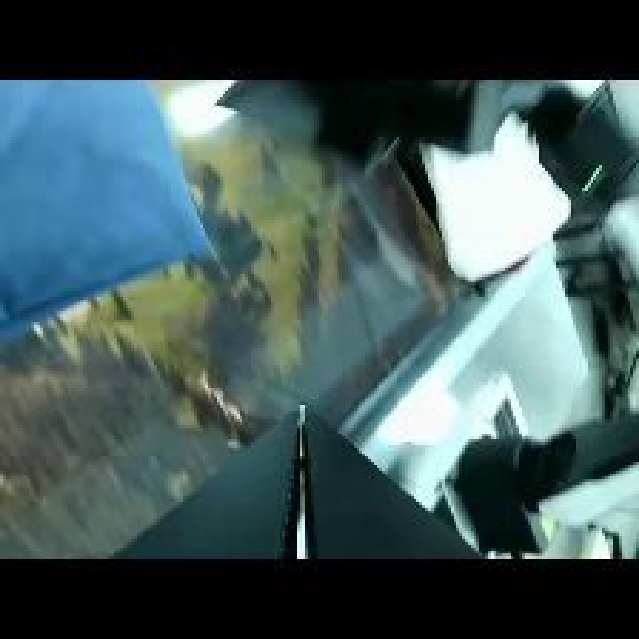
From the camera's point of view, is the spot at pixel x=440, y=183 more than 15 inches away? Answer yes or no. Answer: Yes.
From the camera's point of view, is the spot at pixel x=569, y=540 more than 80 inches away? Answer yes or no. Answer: No.
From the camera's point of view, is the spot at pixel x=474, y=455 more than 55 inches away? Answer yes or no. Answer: No.
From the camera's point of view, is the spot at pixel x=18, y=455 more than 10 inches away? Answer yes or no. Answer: Yes.
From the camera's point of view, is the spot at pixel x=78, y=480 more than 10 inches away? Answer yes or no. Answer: Yes.
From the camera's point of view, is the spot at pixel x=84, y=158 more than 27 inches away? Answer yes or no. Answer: No.
